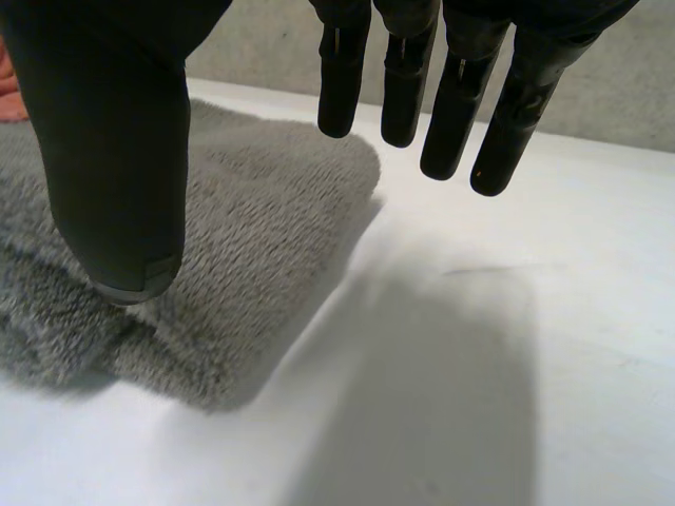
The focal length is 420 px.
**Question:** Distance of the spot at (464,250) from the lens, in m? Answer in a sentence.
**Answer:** The estimated depth of the spot at (464,250) from the camera is 0.253 meters.

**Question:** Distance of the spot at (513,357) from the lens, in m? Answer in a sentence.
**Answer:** The estimated depth of the spot at (513,357) from the camera is 0.171 meters.

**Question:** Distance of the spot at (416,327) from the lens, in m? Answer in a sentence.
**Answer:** The estimated depth of the spot at (416,327) from the camera is 0.184 meters.

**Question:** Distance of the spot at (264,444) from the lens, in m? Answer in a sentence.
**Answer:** The estimated depth of the spot at (264,444) from the camera is 0.128 meters.

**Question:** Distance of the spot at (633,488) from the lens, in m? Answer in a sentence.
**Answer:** The estimated depth of the spot at (633,488) from the camera is 0.124 meters.

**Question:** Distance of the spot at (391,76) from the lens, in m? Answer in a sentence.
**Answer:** The estimated depth of the spot at (391,76) from the camera is 0.148 meters.

